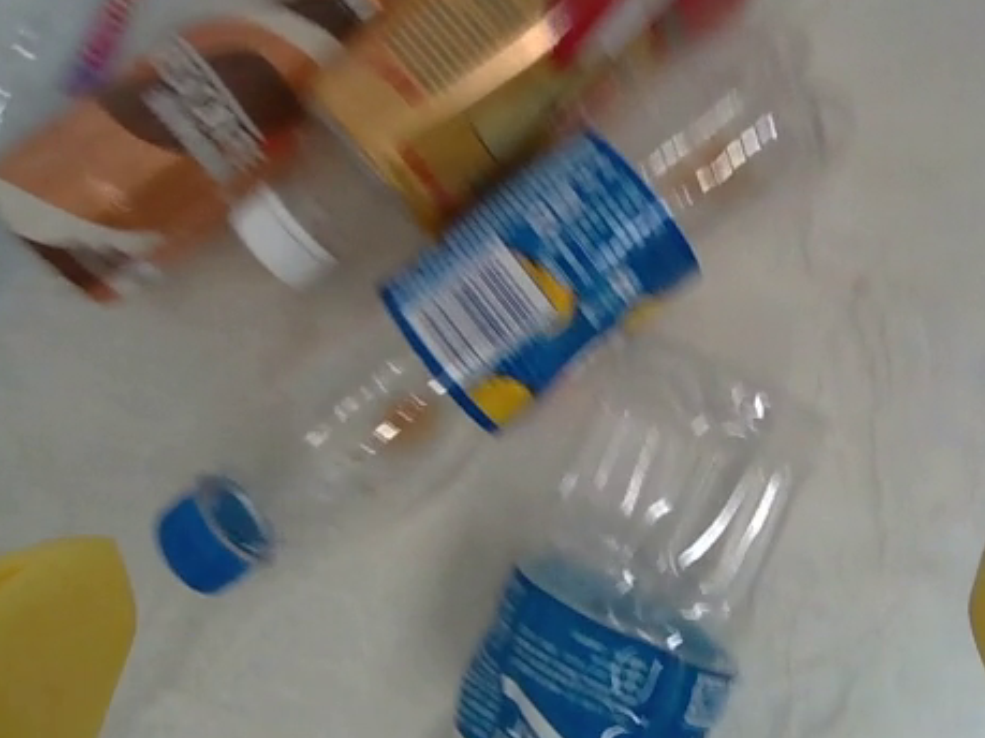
Does nudging the close bottle at <591, 232> toward the right edge of the picture mean closing in on the brown-labelled bottle at <138, 172> sideways? no
Suppose a grasp at the current spot misses the brown-labelled bottle at <138, 172>. Seen from the camera, which side of the empty grasp is the brown-labelled bottle at <138, 172> on, right or left? left
